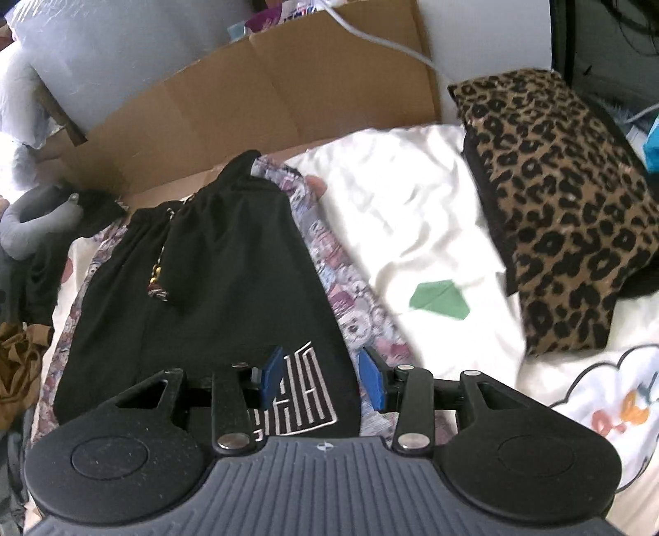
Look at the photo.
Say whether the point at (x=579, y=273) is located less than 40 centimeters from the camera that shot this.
Yep
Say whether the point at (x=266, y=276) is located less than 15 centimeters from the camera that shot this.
Nope
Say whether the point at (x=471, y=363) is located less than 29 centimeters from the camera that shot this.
Yep
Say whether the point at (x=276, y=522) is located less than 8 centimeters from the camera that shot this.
Yep
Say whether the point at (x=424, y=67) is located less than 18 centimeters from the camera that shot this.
Nope
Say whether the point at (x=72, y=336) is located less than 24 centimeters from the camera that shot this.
Nope
